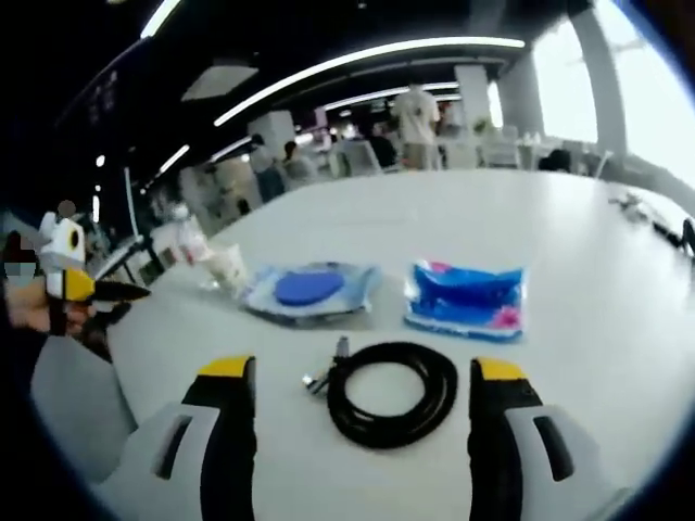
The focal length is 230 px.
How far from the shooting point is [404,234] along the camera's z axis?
0.428 m

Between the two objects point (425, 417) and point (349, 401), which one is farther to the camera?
point (349, 401)

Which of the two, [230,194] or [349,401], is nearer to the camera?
[349,401]

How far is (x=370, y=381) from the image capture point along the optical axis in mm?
186

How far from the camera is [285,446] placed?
0.136 metres

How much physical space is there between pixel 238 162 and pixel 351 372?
16.794 feet

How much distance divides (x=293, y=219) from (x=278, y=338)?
48.3 cm

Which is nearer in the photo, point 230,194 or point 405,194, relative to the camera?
point 405,194

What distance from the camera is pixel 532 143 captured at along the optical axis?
2.066m

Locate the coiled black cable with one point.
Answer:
(386, 393)

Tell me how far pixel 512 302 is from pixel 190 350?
0.420 metres

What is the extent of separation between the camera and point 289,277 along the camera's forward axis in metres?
0.349

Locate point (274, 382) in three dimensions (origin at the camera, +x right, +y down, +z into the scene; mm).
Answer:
(-86, 124, 198)

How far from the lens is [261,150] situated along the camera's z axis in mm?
3170

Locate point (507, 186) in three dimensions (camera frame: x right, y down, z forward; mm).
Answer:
(471, -235, 600)

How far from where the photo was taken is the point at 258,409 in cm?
17.0

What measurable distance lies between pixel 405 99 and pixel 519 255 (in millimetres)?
2499

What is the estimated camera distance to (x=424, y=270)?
0.825 ft

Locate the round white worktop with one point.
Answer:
(576, 250)
